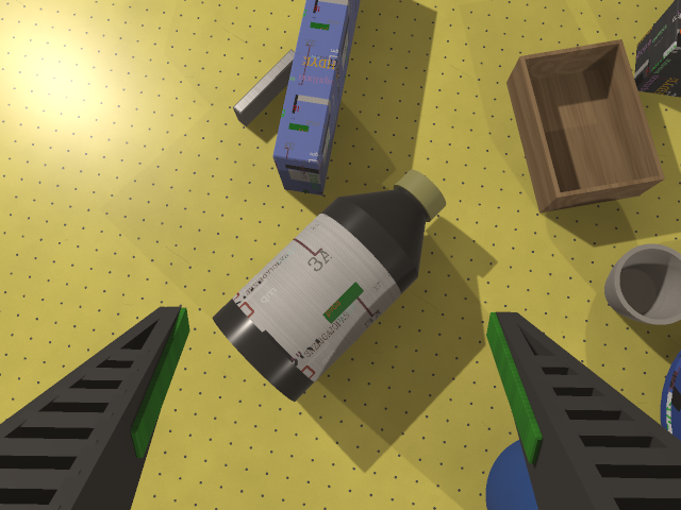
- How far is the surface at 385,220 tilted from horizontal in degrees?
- 35 degrees
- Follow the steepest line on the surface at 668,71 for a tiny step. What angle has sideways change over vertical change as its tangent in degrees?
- 0 degrees
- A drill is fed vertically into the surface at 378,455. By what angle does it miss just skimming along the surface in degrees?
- 90 degrees
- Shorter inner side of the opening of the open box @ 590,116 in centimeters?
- 6.0 cm
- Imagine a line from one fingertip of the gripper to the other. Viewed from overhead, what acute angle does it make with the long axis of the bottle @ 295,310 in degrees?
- 46 degrees
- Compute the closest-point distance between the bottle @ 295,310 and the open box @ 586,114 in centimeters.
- 6.5 cm
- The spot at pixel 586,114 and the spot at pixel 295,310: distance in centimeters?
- 23.8 cm
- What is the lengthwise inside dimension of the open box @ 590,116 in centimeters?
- 8.8 cm
